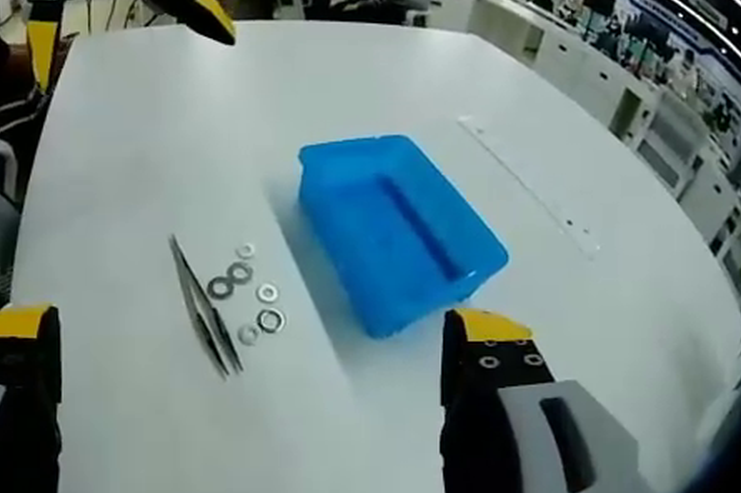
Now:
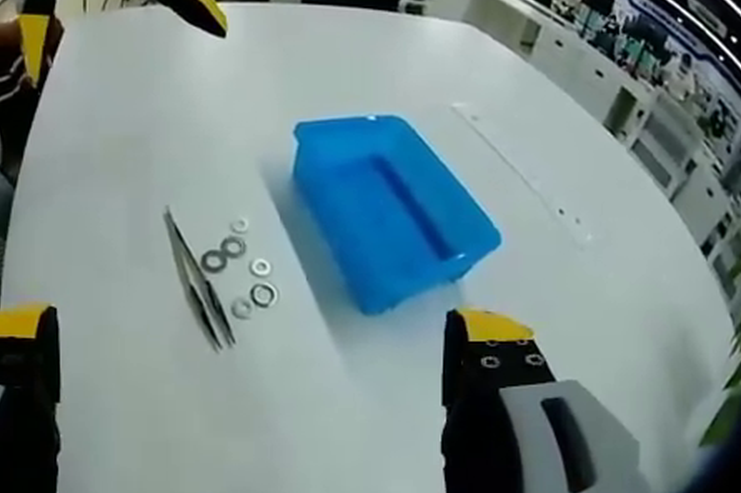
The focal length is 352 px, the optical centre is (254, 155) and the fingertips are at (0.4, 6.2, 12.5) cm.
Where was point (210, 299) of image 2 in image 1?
[217, 326]
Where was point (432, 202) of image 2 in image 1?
[438, 221]
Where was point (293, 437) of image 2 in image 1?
[300, 459]
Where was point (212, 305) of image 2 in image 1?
[219, 332]
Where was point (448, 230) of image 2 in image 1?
[455, 249]
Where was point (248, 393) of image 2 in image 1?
[255, 418]
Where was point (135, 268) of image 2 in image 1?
[142, 293]
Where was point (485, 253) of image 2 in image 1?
[492, 272]
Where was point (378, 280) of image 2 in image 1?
[385, 303]
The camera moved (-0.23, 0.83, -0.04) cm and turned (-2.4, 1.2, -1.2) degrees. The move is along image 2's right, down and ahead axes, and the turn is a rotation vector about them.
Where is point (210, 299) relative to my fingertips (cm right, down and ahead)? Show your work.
Match in image 1: (217, 326)
Lens distortion: too large to triangulate
Estimated depth ≈ 22.4 cm
Right of the camera ≈ -3.0 cm
Down from the camera ≈ 9.8 cm
Offset = (right, down, depth) - fingertips = (-3.0, 9.8, 22.4) - (0.4, 6.2, 12.5) = (-3.4, 3.6, 9.9) cm
Is that point where the fingertips would close? no
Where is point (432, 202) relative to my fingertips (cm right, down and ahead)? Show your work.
Match in image 1: (438, 221)
Lens distortion: too large to triangulate
Estimated depth ≈ 29.1 cm
Right of the camera ≈ 16.2 cm
Down from the camera ≈ 4.3 cm
Offset = (right, down, depth) - fingertips = (16.2, 4.3, 29.1) - (0.4, 6.2, 12.5) = (15.8, -1.9, 16.6) cm
Is that point where the fingertips would close? no
